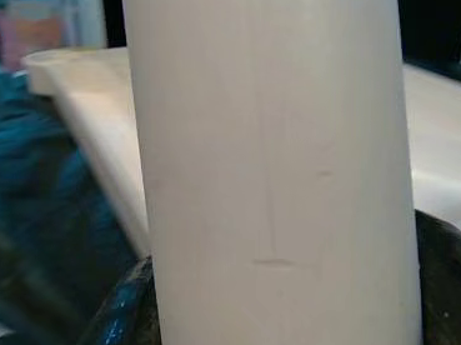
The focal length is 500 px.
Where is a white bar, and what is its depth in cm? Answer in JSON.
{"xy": [262, 4], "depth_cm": 6.0}
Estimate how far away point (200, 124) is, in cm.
6.2
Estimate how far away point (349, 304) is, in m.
0.061
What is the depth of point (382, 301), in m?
0.063
